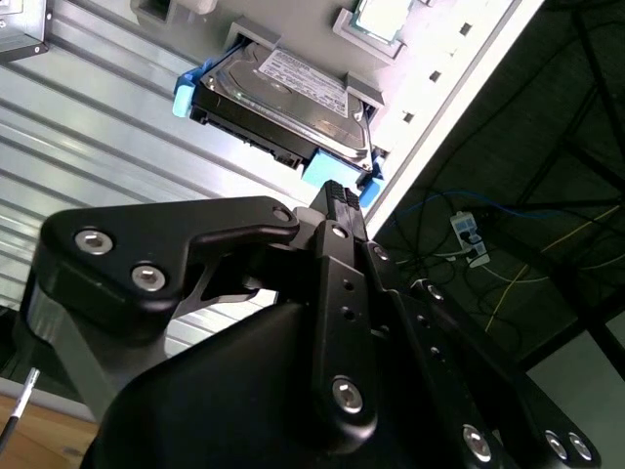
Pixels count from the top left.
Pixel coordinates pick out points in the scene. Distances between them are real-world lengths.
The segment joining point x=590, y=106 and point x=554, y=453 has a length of one hundred thirty-two centimetres.
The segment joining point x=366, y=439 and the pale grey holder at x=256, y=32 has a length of twenty-eight centimetres.
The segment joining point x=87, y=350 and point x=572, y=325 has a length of one hundred eighty-six centimetres.
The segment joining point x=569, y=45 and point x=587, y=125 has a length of twenty-four centimetres.
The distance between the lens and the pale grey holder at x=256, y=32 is twenty-eight centimetres.
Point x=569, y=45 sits one hundred one centimetres from the camera.
